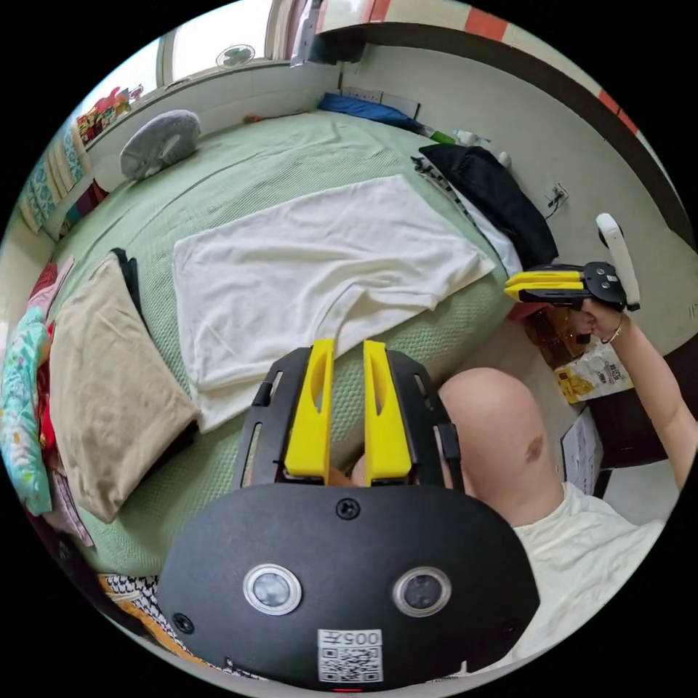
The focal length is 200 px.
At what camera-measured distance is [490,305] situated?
327mm

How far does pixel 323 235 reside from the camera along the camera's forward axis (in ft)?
1.013

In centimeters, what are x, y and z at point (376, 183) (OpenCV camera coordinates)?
(5.5, -37.8, 36.0)

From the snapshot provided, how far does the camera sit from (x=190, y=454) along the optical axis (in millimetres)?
198

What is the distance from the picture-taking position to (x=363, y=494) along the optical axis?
0.164ft

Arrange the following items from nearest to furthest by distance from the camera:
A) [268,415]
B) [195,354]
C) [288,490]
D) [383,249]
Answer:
[288,490] < [268,415] < [195,354] < [383,249]

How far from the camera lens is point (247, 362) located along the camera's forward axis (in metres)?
0.238

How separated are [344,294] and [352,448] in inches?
8.13

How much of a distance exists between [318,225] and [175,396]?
338 millimetres

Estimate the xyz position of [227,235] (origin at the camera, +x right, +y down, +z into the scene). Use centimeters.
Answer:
(-22.0, -20.9, 28.8)

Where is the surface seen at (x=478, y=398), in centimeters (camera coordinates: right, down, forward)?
(15.5, 5.5, 22.0)

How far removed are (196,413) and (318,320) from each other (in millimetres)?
195

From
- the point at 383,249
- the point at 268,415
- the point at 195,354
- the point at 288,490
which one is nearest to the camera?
the point at 288,490

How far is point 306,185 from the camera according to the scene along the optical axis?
0.350m

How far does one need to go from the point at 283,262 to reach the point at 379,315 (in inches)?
6.61

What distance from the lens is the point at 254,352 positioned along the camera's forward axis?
243 millimetres

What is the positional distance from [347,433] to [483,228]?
19.37 inches

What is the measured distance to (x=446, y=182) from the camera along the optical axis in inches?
13.95

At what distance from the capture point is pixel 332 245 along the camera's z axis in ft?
0.998

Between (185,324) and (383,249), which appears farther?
(383,249)

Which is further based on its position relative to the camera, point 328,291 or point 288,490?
point 328,291

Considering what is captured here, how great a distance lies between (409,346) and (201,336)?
0.287 m

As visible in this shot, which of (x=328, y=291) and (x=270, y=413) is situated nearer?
(x=270, y=413)
